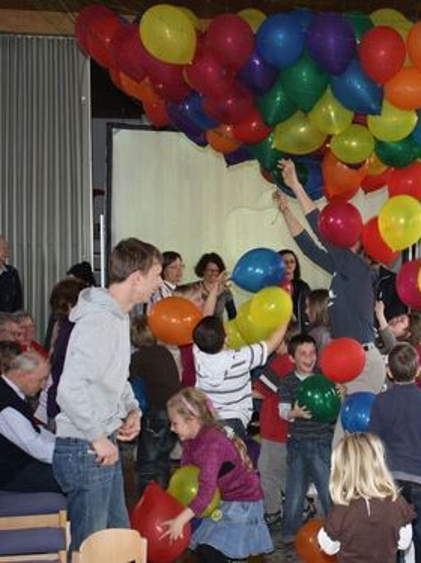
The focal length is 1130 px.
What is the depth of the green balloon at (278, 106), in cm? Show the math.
Edges: (266, 91), (285, 119)
Real size ≈ 18.1 cm
Apparent size = √((285 − 266)² + (119 − 91)²) = 34 px
Distance = focal length × real size ÷ apparent size = 1130 × 18.1 ÷ 34 = 601.6 cm
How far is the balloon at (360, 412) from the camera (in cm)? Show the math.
Edges: (358, 391), (358, 432)
Real size ≈ 20.2 cm
Apparent size = 432 − 391 = 41 px
Distance = focal length × real size ÷ apparent size = 1130 × 20.2 ÷ 41 = 556.7 cm
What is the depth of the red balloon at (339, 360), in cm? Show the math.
Edges: (342, 337), (342, 384)
Real size ≈ 23.4 cm
Apparent size = 384 − 337 = 47 px
Distance = focal length × real size ÷ apparent size = 1130 × 23.4 ÷ 47 = 562.6 cm
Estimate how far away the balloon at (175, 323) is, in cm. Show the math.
Edges: (147, 315), (202, 315)
Real size ≈ 29.0 cm
Apparent size = 202 − 147 = 55 px
Distance = focal length × real size ÷ apparent size = 1130 × 29.0 ÷ 55 = 595.8 cm
